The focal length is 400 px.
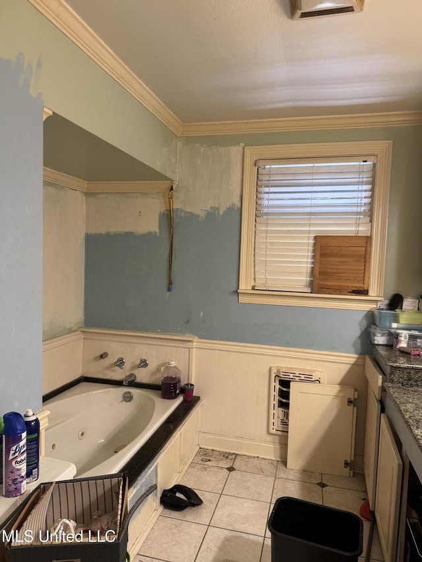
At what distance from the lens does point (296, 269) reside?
8.91ft

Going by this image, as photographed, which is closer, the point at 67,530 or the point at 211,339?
the point at 67,530

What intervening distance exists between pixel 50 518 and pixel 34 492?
0.11 meters

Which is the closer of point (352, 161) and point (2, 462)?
point (2, 462)

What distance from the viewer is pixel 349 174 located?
2.60 meters

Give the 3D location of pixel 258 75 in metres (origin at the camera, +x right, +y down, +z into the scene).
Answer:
(0.24, -1.04, 2.02)

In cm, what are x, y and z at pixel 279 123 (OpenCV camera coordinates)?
(46, -105, 265)

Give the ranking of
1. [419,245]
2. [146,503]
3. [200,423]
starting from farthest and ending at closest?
[200,423], [419,245], [146,503]

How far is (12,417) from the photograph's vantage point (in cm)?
130

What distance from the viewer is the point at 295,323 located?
274 centimetres

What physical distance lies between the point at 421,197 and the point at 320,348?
1.16 m

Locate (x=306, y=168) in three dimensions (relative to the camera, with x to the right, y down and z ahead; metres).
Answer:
(0.64, -0.75, 2.67)

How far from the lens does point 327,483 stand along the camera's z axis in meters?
2.53

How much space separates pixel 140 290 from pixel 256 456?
57.9 inches

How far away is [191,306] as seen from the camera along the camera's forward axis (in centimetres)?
292

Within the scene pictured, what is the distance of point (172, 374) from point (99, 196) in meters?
1.46

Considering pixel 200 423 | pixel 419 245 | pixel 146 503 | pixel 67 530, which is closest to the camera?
pixel 67 530

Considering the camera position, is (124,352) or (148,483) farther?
(124,352)

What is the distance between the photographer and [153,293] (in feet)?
9.79

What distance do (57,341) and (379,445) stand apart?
214 cm

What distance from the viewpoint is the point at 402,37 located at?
5.43 feet

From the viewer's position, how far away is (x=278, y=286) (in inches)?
108

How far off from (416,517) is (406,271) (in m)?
1.44
